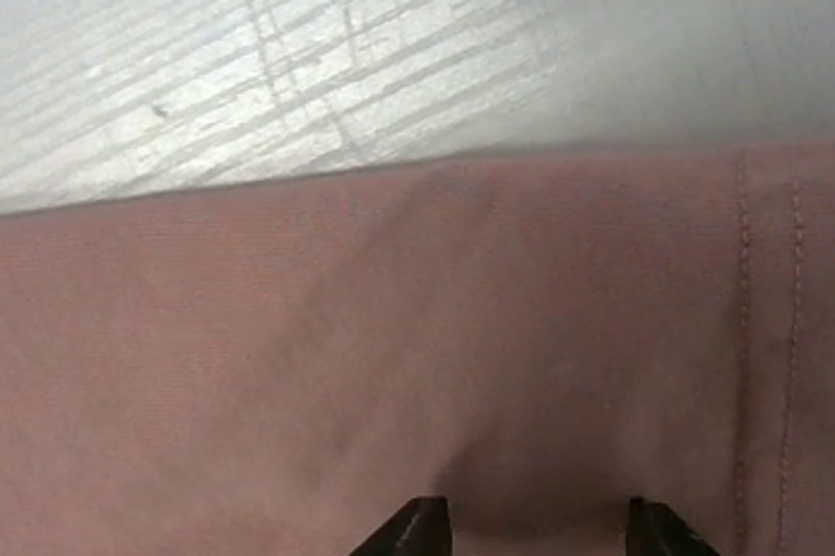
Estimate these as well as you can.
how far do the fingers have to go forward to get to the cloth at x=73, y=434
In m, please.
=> 0.012 metres
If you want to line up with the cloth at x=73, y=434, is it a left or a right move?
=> left
